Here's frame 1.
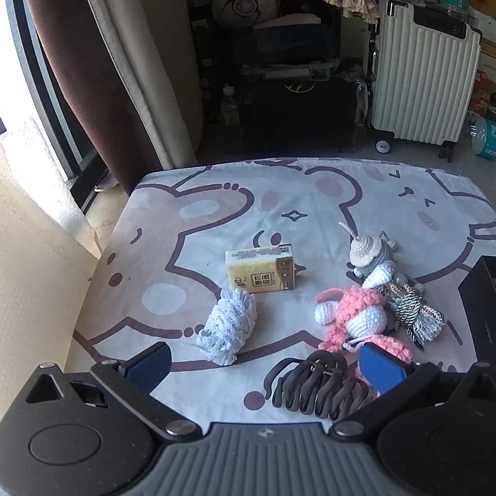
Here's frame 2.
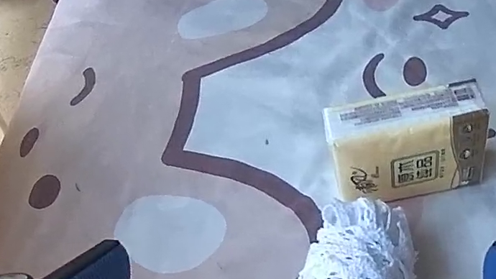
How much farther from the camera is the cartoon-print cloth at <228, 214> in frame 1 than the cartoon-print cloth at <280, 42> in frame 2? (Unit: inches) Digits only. 3.1
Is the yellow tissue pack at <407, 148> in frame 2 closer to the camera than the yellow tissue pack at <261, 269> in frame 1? yes
